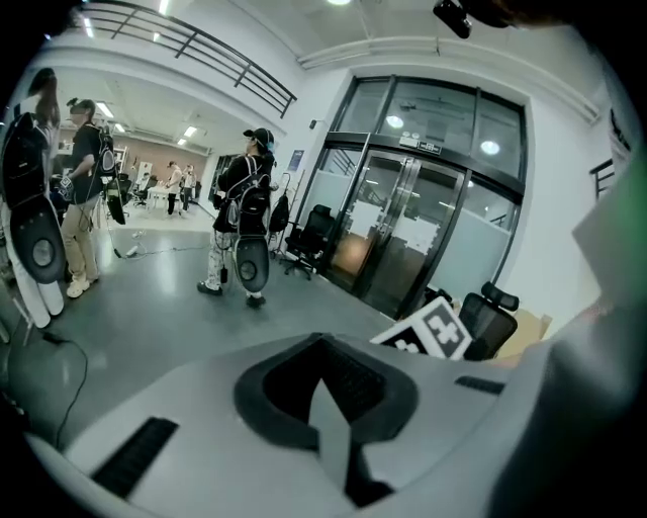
Q: the depth at point (x=214, y=331)?
[1] 52 cm
[2] 92 cm
A: [2]
Q: how far away is point (x=343, y=343) from the camera in this shot
[1] 21 cm
[2] 14 cm
[3] 9 cm
[4] 32 cm
A: [3]
Q: Point (x=394, y=201) or point (x=267, y=294): which one is farther away from the camera?
[1] point (x=267, y=294)
[2] point (x=394, y=201)
A: [2]
